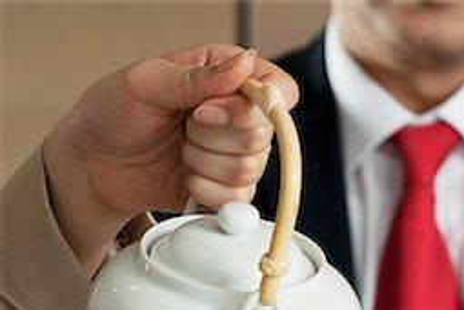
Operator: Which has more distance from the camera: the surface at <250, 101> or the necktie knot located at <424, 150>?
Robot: the necktie knot located at <424, 150>
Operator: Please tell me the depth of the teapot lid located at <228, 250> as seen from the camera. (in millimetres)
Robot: 1172 mm
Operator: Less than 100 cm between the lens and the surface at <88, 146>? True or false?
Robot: false
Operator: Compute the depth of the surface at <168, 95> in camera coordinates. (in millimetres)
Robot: 1269 mm
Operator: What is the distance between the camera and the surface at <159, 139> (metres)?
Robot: 1.321 m
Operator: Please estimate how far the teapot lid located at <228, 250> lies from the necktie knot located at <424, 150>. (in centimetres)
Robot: 73.6 cm
